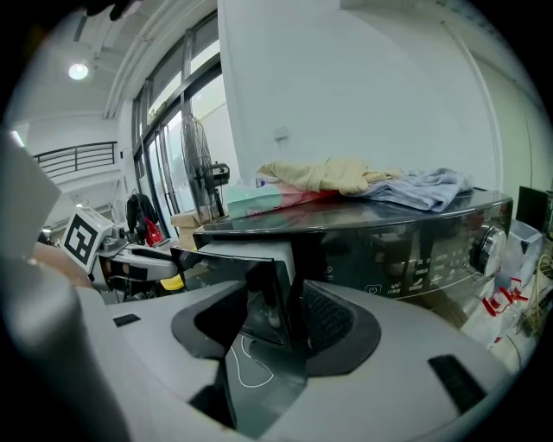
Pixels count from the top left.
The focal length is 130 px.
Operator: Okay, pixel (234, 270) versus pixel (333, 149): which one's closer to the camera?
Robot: Pixel (234, 270)
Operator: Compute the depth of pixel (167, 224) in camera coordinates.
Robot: About 2336mm
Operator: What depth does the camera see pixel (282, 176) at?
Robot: About 240mm
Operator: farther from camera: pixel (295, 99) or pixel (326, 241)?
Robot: Pixel (295, 99)
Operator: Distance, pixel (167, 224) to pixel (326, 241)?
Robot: About 3267mm
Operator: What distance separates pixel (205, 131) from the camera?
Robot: About 1366mm
